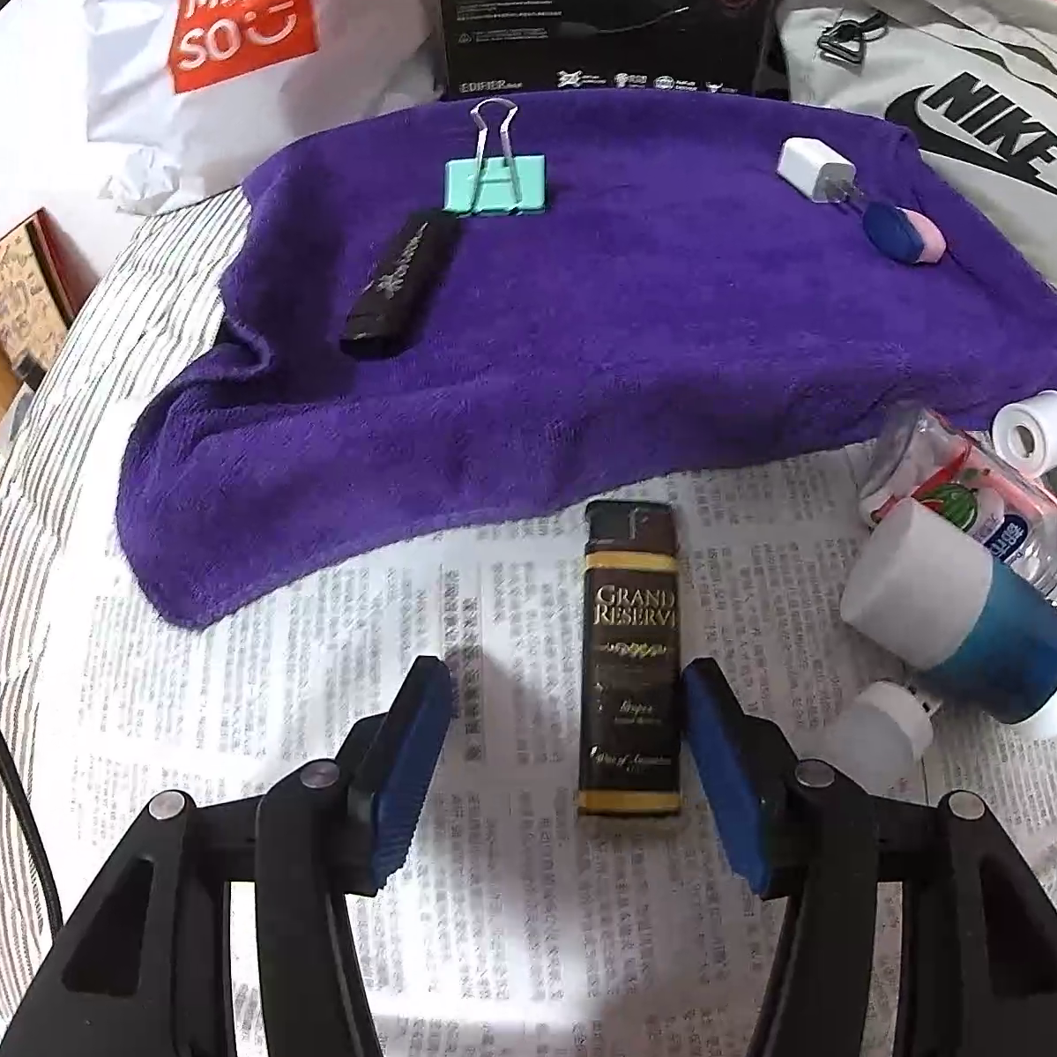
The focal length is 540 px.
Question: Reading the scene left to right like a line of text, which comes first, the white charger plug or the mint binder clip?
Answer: the mint binder clip

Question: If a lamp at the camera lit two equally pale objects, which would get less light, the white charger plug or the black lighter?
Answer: the white charger plug

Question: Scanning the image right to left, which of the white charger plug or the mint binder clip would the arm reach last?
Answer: the mint binder clip

